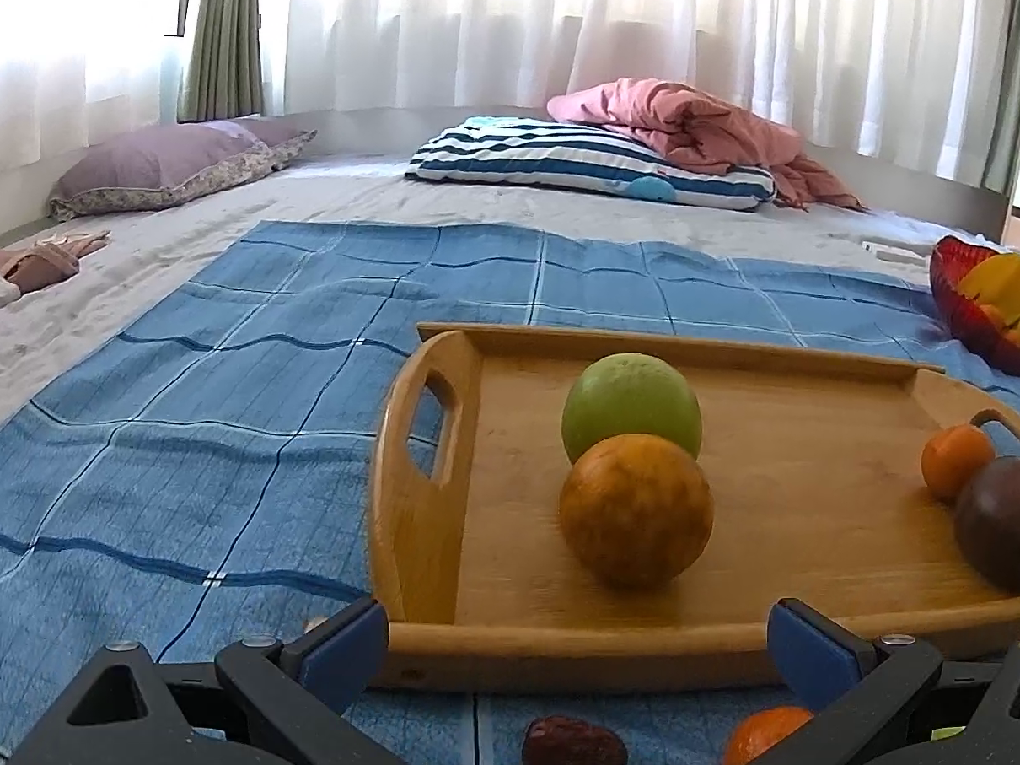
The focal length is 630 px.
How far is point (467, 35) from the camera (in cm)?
136.8
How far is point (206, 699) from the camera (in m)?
0.08
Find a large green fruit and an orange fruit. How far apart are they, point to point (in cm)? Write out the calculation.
Large green fruit: at (625, 393), depth ≈ 24.8 cm
Orange fruit: at (957, 450), depth ≈ 27.8 cm
Difference across the image ≈ 17.3 cm
Depth difference = 27.8 - 24.8 = 3.0 cm
Distance = √(difference across the image² + depth difference²) = √(17.3² + 3.0²) = 17.6 cm
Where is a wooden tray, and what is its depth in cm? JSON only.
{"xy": [812, 439], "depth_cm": 33.4}
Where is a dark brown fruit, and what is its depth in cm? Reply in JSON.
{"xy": [1017, 530], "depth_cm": 22.1}
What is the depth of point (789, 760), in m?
0.06
